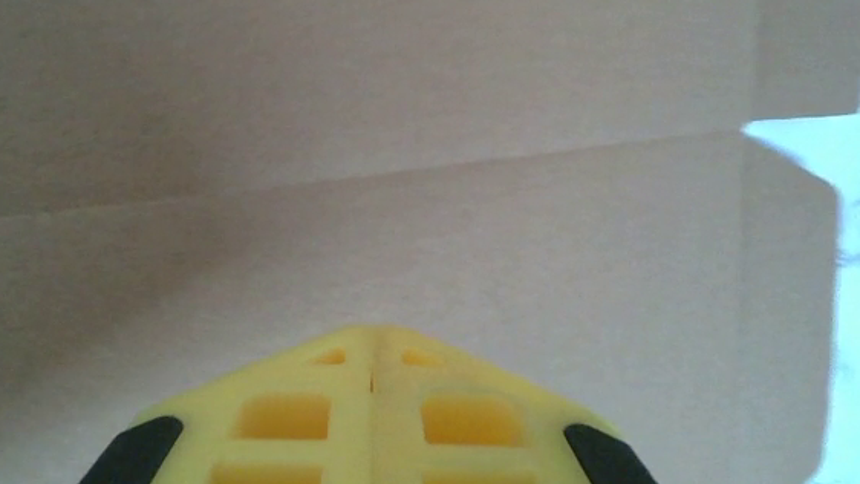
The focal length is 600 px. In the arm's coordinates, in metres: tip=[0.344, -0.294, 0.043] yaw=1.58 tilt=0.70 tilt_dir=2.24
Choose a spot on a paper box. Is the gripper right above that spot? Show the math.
Paper box: pixel (342, 37)
Where the gripper would land: (293, 306)
Offset right in the image ≈ 0.011 m
Offset up in the image ≈ 0.053 m
Image right, in the arm's axes = (cos(yaw), sin(yaw)) = (cos(1.58), sin(1.58)) = (-0.009, 1.000)
Image up, in the arm's axes = (-sin(yaw), cos(yaw)) = (-1.000, -0.009)
Move = offset right × image right + offset up × image up = 0.011 × (-0.009, 1.000) + 0.053 × (-1.000, -0.009) = (-0.053, 0.011) m
New position = tip + move = (0.344, -0.294) + (-0.053, 0.011) = (0.291, -0.283) m
Distance to move = √((-0.053)² + 0.011²) = 0.054 m
Lined up (within 0.02 m)? 0.054 ≥ 0.02, so no
